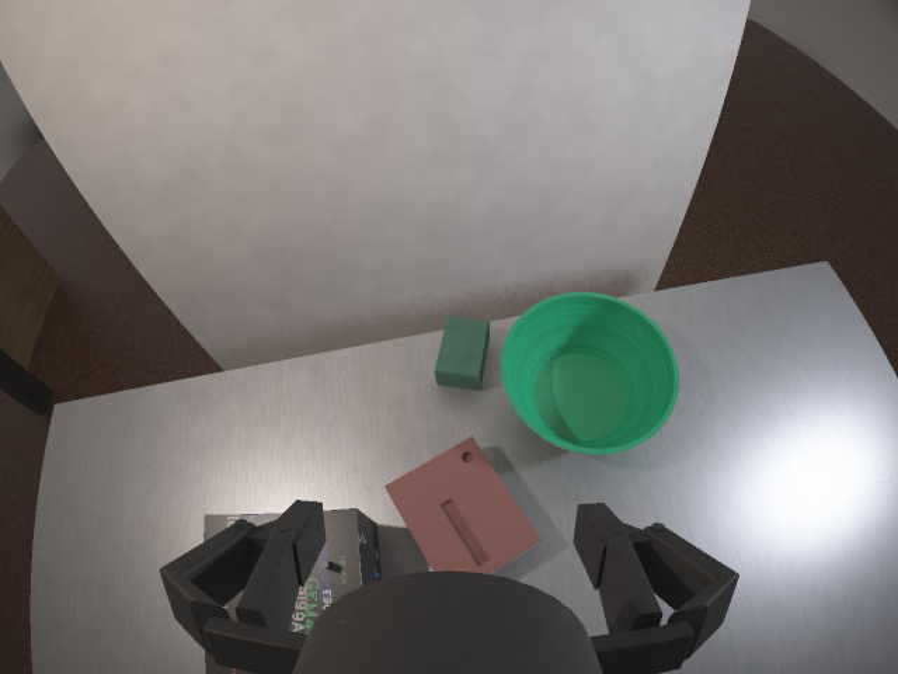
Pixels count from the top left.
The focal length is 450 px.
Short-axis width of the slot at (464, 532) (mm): 10
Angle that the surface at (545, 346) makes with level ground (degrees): 59
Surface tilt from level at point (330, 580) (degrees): 0
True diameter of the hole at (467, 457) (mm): 9
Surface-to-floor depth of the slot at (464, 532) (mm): 4
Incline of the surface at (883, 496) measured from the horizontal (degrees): 0
